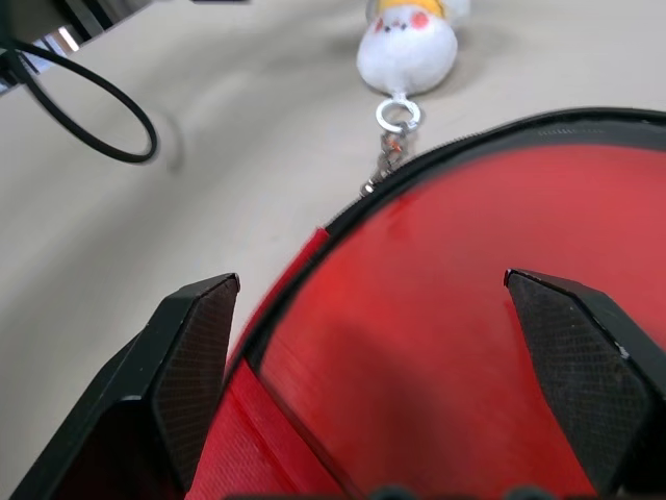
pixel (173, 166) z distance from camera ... 25 centimeters
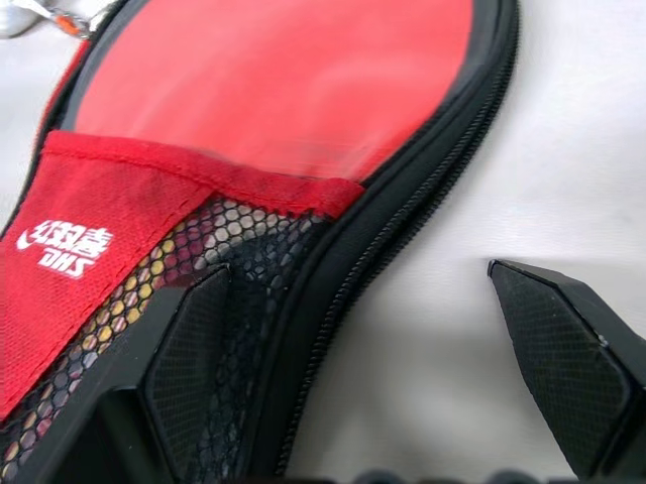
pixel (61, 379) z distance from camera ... 10 centimeters
